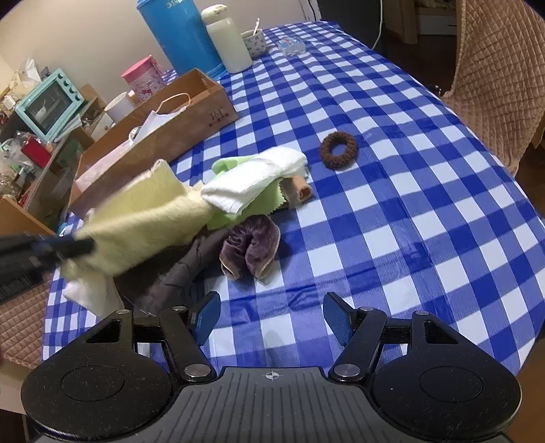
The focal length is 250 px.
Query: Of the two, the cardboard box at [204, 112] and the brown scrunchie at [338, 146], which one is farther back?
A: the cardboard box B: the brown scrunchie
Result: A: the cardboard box
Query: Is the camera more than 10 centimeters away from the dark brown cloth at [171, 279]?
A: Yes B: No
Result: A: Yes
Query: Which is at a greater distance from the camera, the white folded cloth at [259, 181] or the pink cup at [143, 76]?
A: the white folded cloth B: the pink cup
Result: B: the pink cup
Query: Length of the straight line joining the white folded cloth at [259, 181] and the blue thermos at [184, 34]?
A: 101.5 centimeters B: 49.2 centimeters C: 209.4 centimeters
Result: B: 49.2 centimeters
